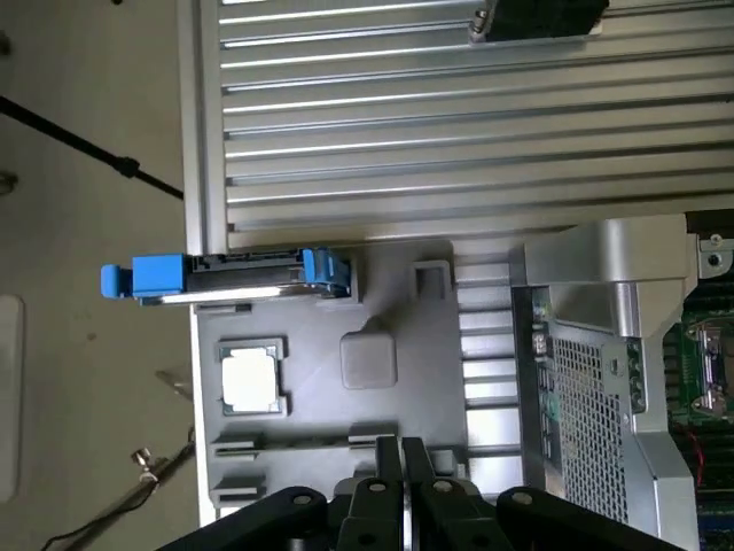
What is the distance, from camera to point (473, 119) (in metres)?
0.377

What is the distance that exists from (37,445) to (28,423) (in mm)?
69

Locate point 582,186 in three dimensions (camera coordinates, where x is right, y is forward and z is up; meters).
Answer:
(0.178, 0.370, 0.078)

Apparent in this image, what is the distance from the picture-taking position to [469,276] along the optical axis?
1.227 ft

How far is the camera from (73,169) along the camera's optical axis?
4.202 ft

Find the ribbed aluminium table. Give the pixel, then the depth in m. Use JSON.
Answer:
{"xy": [459, 115], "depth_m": 0.378}

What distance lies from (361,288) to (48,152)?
1355mm

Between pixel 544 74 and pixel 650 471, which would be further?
pixel 544 74

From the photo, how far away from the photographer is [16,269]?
1275mm

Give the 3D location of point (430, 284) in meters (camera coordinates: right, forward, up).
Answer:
(0.051, 0.355, -0.003)

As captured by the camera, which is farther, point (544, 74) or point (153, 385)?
point (153, 385)

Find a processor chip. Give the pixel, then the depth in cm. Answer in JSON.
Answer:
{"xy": [254, 380], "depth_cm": 36.0}

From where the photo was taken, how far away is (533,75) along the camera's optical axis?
14.76 inches

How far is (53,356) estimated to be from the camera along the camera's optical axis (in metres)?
1.256

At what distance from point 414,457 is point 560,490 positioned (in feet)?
0.788

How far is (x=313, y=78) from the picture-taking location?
387 millimetres

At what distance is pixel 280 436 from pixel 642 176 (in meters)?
0.367

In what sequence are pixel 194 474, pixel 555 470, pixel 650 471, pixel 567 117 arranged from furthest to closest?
pixel 194 474
pixel 567 117
pixel 555 470
pixel 650 471

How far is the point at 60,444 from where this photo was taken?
1.244 metres
